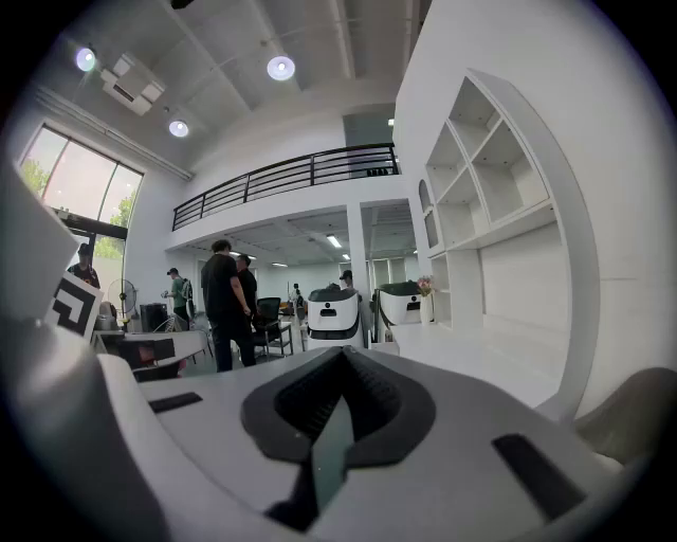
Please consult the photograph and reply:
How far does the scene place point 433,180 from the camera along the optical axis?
36.03 inches

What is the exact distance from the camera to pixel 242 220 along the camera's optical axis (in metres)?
2.62

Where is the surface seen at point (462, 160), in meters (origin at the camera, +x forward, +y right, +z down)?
(0.788, 0.803, -0.749)

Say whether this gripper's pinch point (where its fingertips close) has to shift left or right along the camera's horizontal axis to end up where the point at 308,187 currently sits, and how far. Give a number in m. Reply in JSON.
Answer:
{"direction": "left", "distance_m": 0.570}

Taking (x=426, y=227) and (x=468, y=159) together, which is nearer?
(x=468, y=159)

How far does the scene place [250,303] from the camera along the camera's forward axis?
2113 mm

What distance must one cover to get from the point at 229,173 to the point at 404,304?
460.8cm

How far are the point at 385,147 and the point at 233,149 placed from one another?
3.85m

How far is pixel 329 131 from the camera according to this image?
9.498ft

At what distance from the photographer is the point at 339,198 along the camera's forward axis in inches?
94.76

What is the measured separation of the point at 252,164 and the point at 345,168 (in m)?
2.22

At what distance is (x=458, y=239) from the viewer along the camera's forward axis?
86.6 centimetres

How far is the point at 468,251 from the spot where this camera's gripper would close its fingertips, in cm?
110.7

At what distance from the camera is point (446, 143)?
70.7 cm

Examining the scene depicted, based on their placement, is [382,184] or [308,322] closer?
[308,322]

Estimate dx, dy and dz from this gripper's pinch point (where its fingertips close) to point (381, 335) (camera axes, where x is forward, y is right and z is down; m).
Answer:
(1.509, 0.421, 0.615)

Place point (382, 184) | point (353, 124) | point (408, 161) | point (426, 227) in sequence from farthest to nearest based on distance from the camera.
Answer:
point (353, 124) → point (382, 184) → point (408, 161) → point (426, 227)

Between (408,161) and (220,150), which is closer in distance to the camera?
(408,161)

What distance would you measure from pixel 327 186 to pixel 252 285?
6.403 feet

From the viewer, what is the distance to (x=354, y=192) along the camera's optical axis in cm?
238.1

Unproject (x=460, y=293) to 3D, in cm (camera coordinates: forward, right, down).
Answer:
(84.1, 71.9, 13.0)

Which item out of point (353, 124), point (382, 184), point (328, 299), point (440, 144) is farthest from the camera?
point (353, 124)

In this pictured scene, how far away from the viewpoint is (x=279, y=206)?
2.53m

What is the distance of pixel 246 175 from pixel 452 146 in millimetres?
3779

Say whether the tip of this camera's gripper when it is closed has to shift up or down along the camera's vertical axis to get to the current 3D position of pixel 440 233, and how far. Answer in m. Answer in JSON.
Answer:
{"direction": "up", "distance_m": 0.299}

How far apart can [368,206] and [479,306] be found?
7.071 feet

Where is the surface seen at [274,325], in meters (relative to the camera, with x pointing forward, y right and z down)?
(2.103, -0.961, 0.753)
